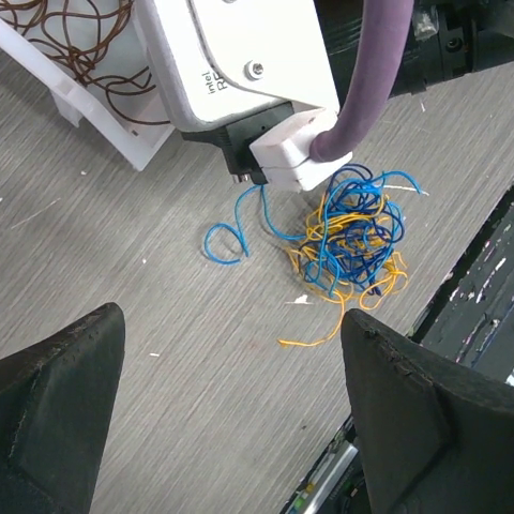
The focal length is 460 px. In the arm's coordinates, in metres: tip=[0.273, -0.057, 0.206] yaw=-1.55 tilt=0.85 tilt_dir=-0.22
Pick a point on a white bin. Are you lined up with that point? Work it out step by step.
White bin: pixel (136, 138)
Going straight down, the gripper lands at: (165, 270)
Error right in the image ~ -0.022 m
Error up in the image ~ 0.082 m
Image right, in the arm's axes = (cos(yaw), sin(yaw)) = (cos(-1.55), sin(-1.55)) = (0.021, -1.000)
Image up, in the arm's axes = (-sin(yaw), cos(yaw)) = (1.000, 0.021)
Move = error right * image right + error up * image up = -0.022 * (0.021, -1.000) + 0.082 * (1.000, 0.021) = (0.082, 0.024) m
New position = tip + move = (0.273, -0.057) + (0.082, 0.024) = (0.355, -0.033) m
Length of the move = sqrt(0.082**2 + 0.024**2) = 0.085 m
Lined up (within 0.02 m)? 0.085 >= 0.02, so no
